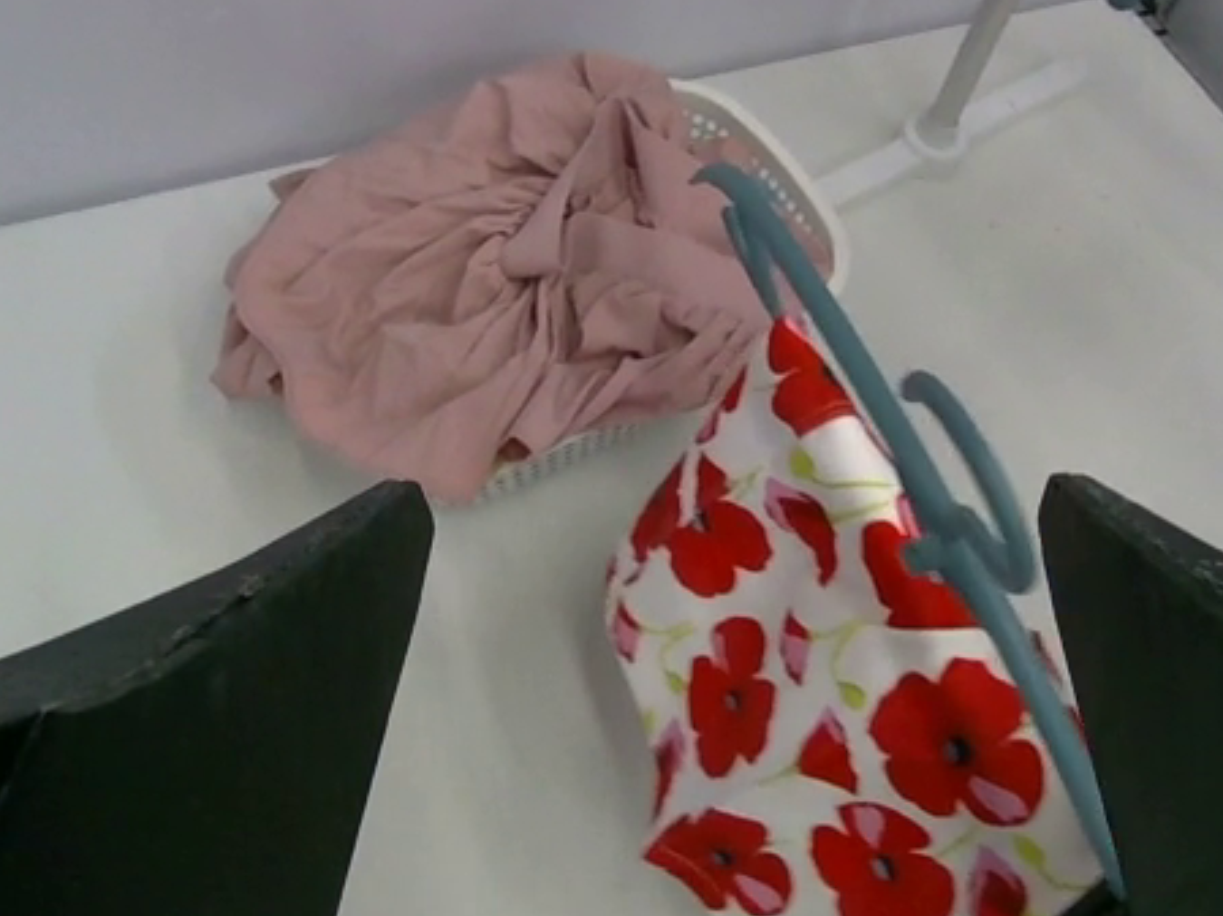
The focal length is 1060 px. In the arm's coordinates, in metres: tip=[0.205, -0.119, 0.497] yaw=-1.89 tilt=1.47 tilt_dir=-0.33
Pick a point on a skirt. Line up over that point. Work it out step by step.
Skirt: pixel (846, 762)
Where the gripper would land: (631, 876)
Offset right in the picture ~ 0.074 m
Offset up in the picture ~ 0.016 m
Picture right, in the arm's axes = (cos(yaw), sin(yaw)) = (cos(-1.89), sin(-1.89)) = (-0.314, -0.949)
Picture up, in the arm's axes = (-sin(yaw), cos(yaw)) = (0.949, -0.314)
Move = offset right * picture right + offset up * picture up = 0.074 * (-0.314, -0.949) + 0.016 * (0.949, -0.314) = (-0.008, -0.075) m
New position = tip + move = (0.205, -0.119) + (-0.008, -0.075) = (0.197, -0.194) m
Distance to move = sqrt((-0.008)**2 + (-0.075)**2) = 0.075 m
Lined up already (within 0.02 m)? 0.075 >= 0.02, so no
